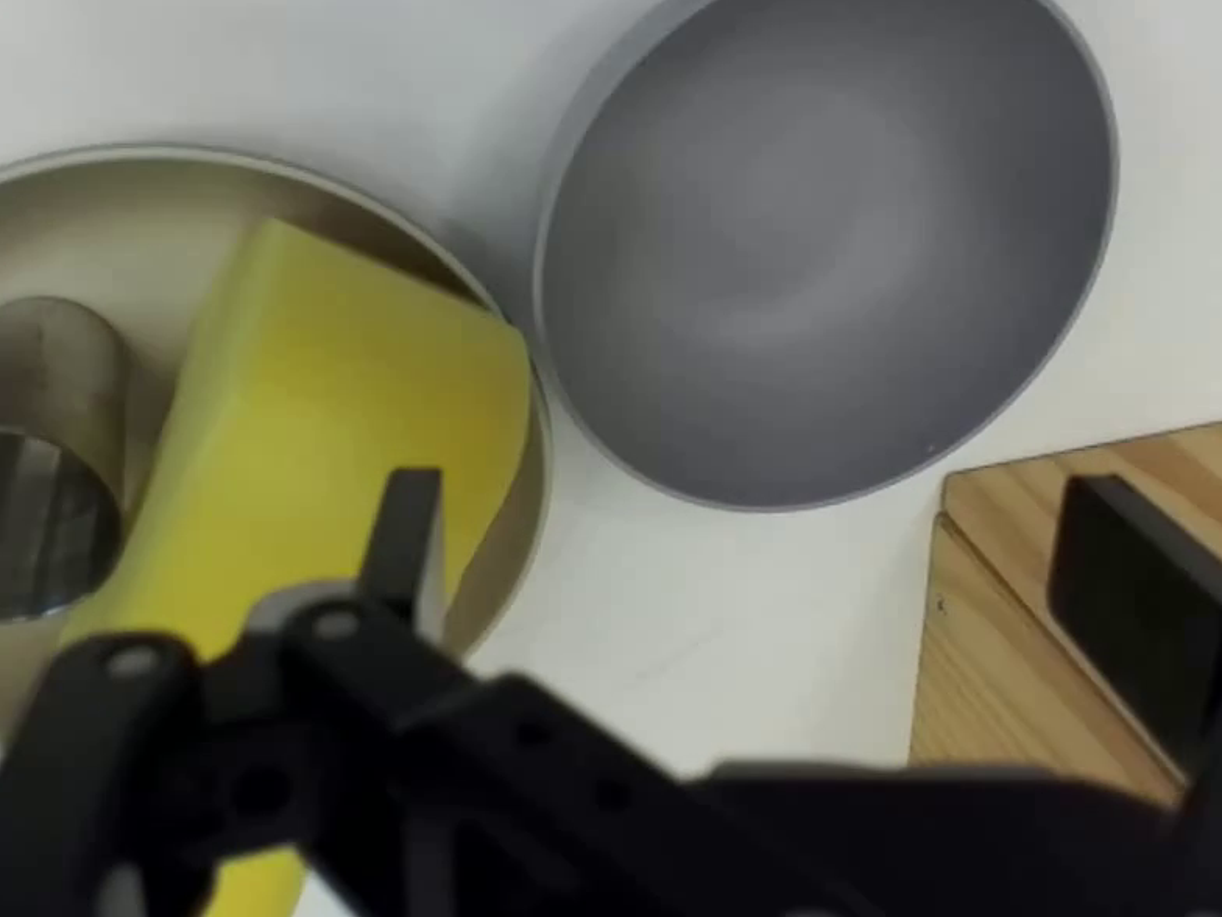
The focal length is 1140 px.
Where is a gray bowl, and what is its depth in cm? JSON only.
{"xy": [837, 159], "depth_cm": 37.7}
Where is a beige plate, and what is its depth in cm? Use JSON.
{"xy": [103, 226], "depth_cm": 33.3}
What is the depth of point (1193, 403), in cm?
46.3
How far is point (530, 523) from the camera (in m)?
0.384
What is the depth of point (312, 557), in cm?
25.2
